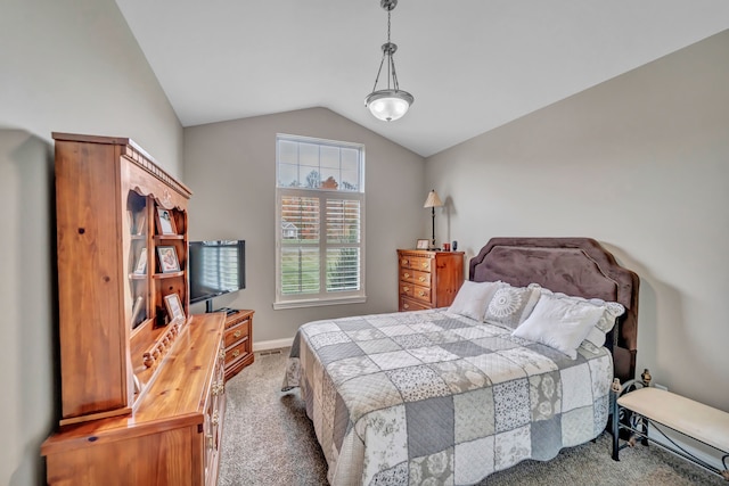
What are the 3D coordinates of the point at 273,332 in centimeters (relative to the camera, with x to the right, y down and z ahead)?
(-113, 112, 381)

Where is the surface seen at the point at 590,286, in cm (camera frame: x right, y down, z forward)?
(181, 35, 244)

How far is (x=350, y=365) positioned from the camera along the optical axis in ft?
6.05

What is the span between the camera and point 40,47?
1.03 m

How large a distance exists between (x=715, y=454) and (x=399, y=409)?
2.07m

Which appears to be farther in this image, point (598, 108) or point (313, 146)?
point (313, 146)

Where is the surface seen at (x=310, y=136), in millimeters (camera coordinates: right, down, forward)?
(-700, -1384, 3947)

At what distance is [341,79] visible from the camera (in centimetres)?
308

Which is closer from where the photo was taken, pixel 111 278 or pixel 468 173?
pixel 111 278

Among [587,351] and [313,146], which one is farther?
[313,146]

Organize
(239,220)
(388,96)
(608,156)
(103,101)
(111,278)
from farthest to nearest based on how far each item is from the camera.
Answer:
(239,220), (608,156), (388,96), (103,101), (111,278)

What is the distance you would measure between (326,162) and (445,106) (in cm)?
170

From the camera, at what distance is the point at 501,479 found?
1777 mm

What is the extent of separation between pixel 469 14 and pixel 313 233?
279cm

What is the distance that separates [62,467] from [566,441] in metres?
2.46

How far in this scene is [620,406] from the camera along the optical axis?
2.00 metres

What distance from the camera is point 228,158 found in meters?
3.59

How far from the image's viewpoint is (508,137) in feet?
10.8

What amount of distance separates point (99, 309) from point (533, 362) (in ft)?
7.26

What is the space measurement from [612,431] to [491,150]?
2.75 meters

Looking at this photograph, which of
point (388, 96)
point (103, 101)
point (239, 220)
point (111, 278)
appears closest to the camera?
point (111, 278)

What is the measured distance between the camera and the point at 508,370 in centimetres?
181

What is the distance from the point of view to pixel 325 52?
8.41 ft
